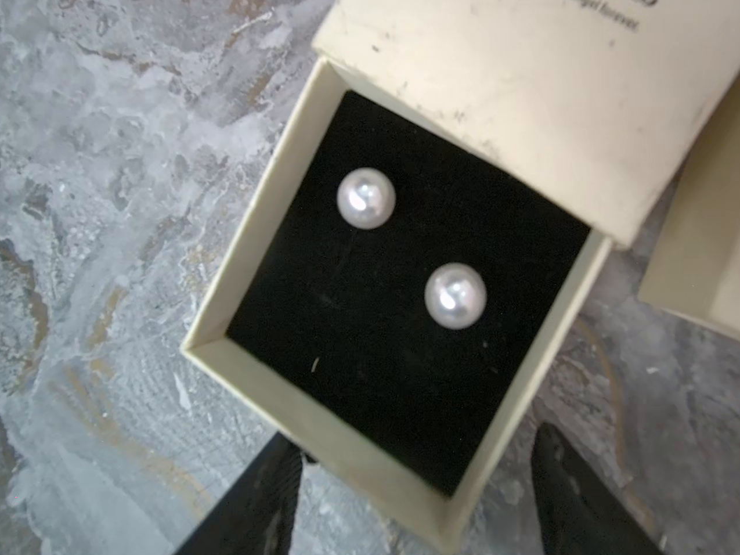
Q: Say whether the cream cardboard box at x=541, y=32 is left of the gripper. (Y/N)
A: N.
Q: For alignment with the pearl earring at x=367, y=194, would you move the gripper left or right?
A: left
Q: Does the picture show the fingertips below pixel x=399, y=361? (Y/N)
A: Y.
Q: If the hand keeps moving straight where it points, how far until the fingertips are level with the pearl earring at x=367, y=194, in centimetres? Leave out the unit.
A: 2.8
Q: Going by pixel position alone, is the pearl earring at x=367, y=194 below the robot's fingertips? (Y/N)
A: N.
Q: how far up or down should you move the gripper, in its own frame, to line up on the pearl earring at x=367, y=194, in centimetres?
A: 5.1 up
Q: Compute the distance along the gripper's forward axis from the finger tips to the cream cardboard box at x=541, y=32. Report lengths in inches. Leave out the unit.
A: 1.1
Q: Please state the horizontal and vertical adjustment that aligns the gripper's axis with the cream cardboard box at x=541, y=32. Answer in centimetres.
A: 2.5 right and 8.6 up
